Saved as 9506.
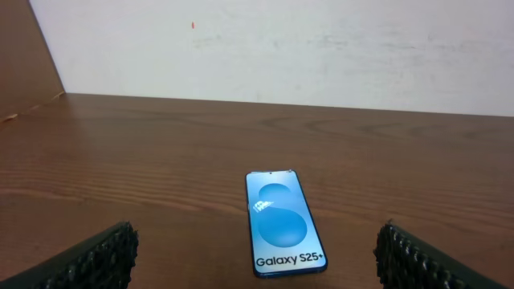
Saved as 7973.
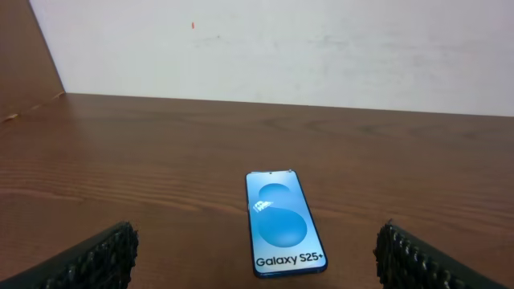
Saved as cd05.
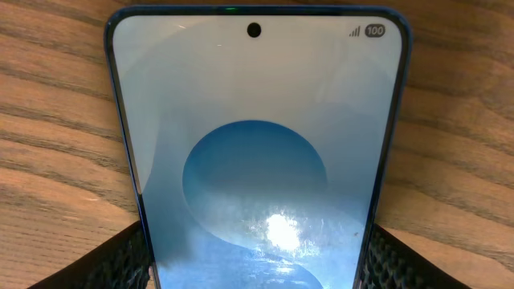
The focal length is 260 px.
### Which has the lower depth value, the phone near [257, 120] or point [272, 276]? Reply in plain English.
The phone near [257, 120], by the look of it.

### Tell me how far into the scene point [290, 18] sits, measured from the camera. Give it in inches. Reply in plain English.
About 2.4 in from the camera.

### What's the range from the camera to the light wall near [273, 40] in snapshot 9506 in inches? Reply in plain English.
21.8 in from the camera.

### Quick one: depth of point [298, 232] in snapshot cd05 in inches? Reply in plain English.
It's roughly 3.3 in from the lens.

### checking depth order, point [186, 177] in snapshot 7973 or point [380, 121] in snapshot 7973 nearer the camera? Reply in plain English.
I'd say point [186, 177] in snapshot 7973.

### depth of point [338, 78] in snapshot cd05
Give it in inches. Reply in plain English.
I'd say 2.6 in.

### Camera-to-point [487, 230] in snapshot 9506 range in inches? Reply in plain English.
Approximately 12.1 in.

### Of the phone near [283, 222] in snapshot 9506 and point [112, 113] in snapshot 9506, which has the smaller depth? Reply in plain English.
The phone near [283, 222] in snapshot 9506 is closer.

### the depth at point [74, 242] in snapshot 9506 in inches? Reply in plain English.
That's 11.4 in.

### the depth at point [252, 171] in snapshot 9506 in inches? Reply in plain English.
The camera is 15.7 in from point [252, 171] in snapshot 9506.

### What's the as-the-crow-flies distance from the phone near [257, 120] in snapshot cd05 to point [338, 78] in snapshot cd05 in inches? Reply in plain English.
Best guess: 0.9 in.

